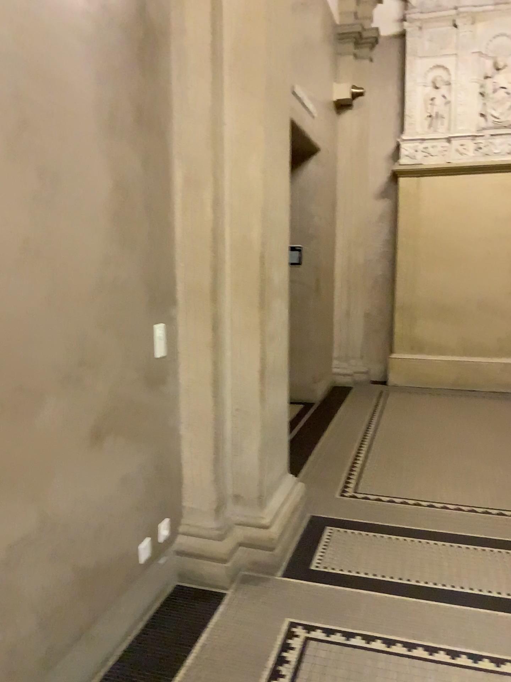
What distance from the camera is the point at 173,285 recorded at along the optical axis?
256cm

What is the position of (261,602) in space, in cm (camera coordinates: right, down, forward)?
(2, 117, 253)

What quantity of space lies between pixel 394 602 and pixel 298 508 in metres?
0.86

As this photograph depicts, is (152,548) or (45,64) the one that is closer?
(45,64)

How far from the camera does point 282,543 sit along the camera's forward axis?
2.84 m

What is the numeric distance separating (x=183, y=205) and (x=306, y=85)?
6.52 feet

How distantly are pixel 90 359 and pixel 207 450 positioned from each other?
947mm

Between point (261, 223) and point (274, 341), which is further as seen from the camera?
point (274, 341)

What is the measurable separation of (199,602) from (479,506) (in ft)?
6.20

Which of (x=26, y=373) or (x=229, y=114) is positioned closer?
(x=26, y=373)

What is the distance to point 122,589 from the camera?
2.25 metres

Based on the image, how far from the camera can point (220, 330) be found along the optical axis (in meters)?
2.72

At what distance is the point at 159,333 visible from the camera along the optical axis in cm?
248

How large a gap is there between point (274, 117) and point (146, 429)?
5.34 ft

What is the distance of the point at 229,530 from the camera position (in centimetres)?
277

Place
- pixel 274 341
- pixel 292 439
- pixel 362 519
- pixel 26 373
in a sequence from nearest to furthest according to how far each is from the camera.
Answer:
pixel 26 373
pixel 274 341
pixel 362 519
pixel 292 439

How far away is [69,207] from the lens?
182 centimetres

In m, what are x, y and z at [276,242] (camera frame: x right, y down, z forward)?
(0.10, -0.50, 2.94)

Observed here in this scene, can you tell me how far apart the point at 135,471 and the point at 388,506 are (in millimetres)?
1843

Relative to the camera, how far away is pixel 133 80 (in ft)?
7.14

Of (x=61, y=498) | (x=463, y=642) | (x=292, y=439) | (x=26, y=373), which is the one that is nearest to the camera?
(x=26, y=373)

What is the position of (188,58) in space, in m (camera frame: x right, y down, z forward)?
(-0.29, -1.22, 2.46)

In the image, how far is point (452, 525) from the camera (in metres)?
3.25
